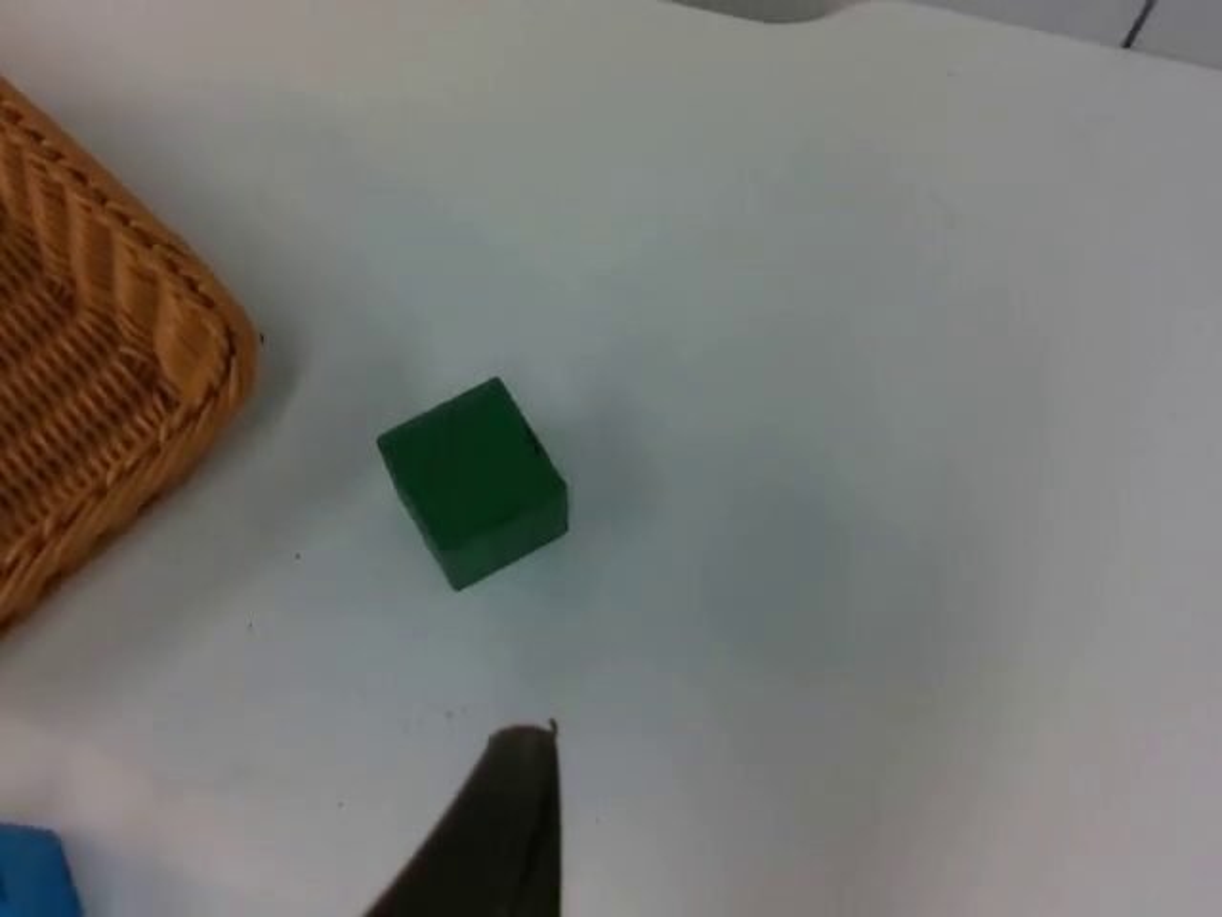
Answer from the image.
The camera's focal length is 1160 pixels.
The basket near (x=128, y=348) to the green cube near (x=482, y=488), how far? A rough figure will do.
=> around 16 cm
How wide is the green cube near (x=482, y=488) where the fingers would close on it? A rough figure will do.
=> around 5 cm
depth from camera for the blue cube near (x=35, y=879)
A rough figure will do.
=> around 36 cm
